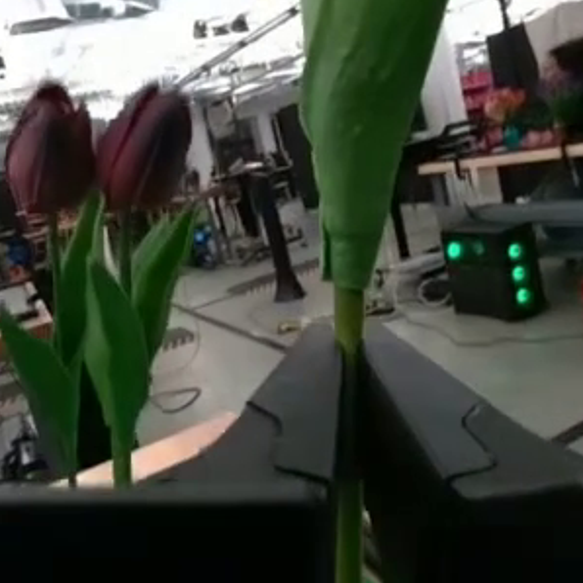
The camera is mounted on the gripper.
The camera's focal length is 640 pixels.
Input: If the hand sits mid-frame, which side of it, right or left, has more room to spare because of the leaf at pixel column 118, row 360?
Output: Right.
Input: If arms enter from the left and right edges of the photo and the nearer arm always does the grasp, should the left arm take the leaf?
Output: Yes.
